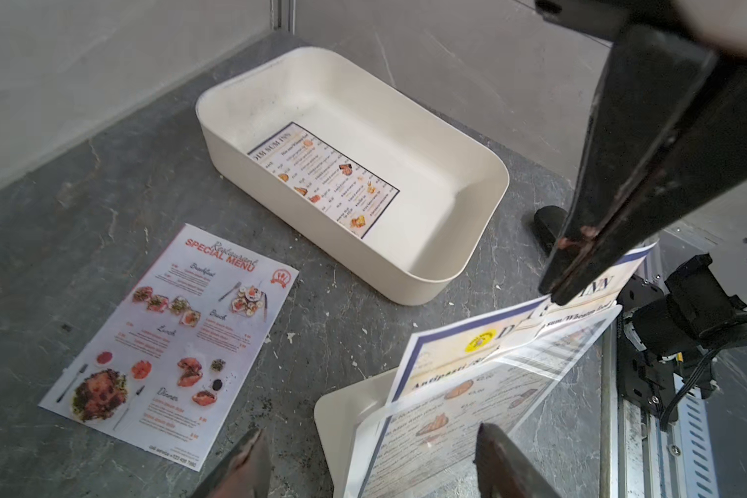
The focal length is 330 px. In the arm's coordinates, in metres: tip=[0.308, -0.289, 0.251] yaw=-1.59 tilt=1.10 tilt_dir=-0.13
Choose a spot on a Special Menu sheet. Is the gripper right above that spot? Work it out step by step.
Special Menu sheet: at (151, 386)
Where the gripper would land: (317, 493)
Offset right in the picture ≈ -0.154 m
Offset up in the picture ≈ 0.074 m
Picture right, in the arm's axes = (cos(yaw), sin(yaw)) = (cos(-1.59), sin(-1.59)) = (-0.019, -1.000)
Picture up, in the arm's axes = (-sin(yaw), cos(yaw)) = (1.000, -0.019)
Move = offset right × picture right + offset up × picture up = -0.154 × (-0.019, -1.000) + 0.074 × (1.000, -0.019) = (0.077, 0.153) m
Goal = tip + move = (0.308, -0.289) + (0.077, 0.153) = (0.385, -0.136) m
Distance to move = √(0.077² + 0.153²) = 0.171 m
Lined up (within 0.02 m)? 0.171 ≥ 0.02, so no
